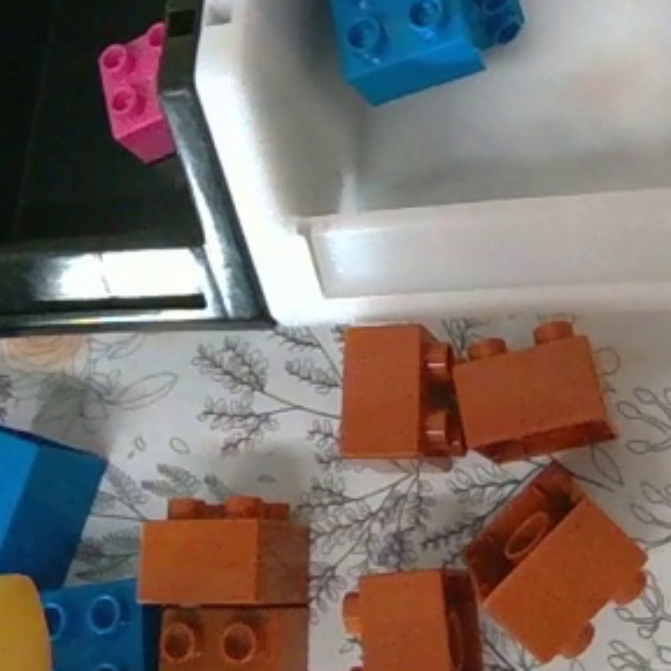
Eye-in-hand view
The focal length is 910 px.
**Question:** Is the brown lego at <551, 558> the wrong answer to 'which is more to the right in this image, the brown lego at <551, 558> or the orange brick at <234, 667>?'
**Answer:** no

**Question:** With x set to the brown lego at <551, 558>'s center column, would img[:, x:] contain the orange brick at <234, 667>'s center?
**Answer:** no

